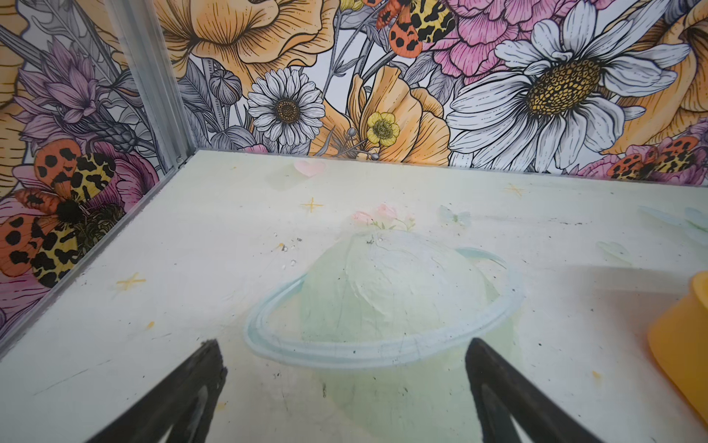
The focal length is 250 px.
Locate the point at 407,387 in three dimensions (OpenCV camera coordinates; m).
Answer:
(0.043, 0.118, 0.182)

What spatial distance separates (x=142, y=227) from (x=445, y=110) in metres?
0.452

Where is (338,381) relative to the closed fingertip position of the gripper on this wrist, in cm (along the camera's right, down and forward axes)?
(-0.8, 6.3, 8.6)

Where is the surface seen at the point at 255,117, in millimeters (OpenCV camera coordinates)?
(-158, -157, 423)

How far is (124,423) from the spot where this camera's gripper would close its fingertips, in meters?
0.065

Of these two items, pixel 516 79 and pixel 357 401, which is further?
pixel 516 79

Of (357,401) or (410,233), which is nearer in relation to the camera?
(357,401)

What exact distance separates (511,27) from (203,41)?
1.452 feet

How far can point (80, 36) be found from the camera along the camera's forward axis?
278mm

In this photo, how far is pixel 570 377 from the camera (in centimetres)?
19.9

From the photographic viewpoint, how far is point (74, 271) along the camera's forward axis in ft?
0.761

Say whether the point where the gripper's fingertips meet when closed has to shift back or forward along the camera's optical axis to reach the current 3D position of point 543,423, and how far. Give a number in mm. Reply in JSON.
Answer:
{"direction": "back", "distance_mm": 33}

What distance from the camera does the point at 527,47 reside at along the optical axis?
1.189 ft

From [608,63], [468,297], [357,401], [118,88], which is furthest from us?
[608,63]

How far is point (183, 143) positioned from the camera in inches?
16.77

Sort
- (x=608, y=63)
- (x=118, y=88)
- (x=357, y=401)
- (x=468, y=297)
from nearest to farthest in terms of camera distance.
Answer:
(x=357, y=401) < (x=468, y=297) < (x=118, y=88) < (x=608, y=63)

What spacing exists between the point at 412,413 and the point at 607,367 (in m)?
0.177

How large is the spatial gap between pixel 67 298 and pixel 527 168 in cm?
65.4

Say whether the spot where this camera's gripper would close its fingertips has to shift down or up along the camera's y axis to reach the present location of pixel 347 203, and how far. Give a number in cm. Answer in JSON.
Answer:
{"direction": "up", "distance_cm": 6.6}

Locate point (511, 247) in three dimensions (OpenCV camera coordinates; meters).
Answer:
(0.201, 0.037, 0.305)

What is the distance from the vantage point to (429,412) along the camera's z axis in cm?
17.2

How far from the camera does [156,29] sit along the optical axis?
1.144ft

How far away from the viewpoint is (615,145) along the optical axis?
44.2cm

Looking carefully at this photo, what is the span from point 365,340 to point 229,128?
1.307 ft

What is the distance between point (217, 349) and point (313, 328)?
0.125 meters

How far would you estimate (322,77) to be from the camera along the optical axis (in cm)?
38.8

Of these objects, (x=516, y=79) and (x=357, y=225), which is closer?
(x=357, y=225)
